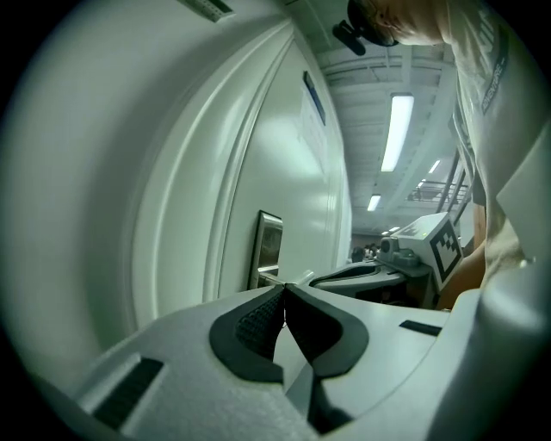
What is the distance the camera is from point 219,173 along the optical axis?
14.5 centimetres

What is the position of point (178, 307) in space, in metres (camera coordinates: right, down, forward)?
(-0.101, 0.088, 0.098)

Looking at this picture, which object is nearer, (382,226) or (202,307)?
(202,307)

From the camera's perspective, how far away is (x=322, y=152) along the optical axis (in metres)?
0.555

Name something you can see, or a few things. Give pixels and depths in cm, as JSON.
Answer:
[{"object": "plate", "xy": [268, 247], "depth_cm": 23.6}]

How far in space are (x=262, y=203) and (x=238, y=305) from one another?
0.182 metres

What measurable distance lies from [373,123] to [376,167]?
0.949m

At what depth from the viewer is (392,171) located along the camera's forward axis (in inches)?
69.67

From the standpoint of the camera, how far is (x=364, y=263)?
160 millimetres

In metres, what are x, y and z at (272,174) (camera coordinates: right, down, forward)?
(-0.010, -0.092, 0.252)

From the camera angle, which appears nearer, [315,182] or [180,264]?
[180,264]

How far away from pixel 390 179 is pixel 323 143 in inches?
99.10

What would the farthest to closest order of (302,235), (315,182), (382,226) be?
(382,226) > (315,182) > (302,235)

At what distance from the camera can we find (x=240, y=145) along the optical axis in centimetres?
17.3

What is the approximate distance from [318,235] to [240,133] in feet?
1.615

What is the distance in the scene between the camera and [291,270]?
348 mm

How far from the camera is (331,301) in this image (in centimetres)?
6.9

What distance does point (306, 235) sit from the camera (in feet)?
1.410
